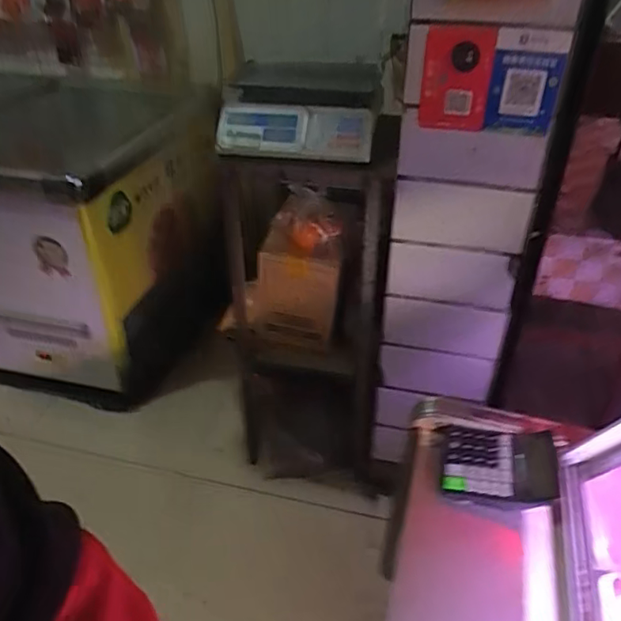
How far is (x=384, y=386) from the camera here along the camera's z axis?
58.95 inches

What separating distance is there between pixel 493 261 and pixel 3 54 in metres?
2.087

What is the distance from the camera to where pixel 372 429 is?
1560mm

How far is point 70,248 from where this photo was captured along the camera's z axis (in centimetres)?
158.6

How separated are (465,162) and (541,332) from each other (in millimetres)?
723

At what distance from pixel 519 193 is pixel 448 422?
0.524 metres

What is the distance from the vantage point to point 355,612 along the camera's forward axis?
142.3cm

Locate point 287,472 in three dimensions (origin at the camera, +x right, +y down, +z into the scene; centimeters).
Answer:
(-7.0, 49.2, 173.1)

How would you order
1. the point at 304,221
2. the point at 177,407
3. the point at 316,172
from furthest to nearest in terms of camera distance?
the point at 177,407
the point at 304,221
the point at 316,172

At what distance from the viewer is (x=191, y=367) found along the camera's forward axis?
1.703 metres

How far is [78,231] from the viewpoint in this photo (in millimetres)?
1536

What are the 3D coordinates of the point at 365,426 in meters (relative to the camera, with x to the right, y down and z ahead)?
(0.154, 0.325, 1.593)

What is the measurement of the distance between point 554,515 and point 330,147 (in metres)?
0.782

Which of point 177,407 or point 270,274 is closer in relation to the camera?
point 270,274

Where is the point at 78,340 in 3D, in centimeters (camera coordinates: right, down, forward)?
(-73.1, 9.5, 179.3)

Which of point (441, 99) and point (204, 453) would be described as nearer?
point (441, 99)

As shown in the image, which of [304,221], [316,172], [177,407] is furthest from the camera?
[177,407]

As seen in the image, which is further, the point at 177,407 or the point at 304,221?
the point at 177,407

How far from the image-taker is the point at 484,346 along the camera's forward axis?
1333 millimetres

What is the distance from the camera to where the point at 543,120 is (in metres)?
1.054

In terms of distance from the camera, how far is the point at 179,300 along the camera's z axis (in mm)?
1634

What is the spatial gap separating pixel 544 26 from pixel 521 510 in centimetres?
80.5

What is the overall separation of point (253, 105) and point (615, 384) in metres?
1.211
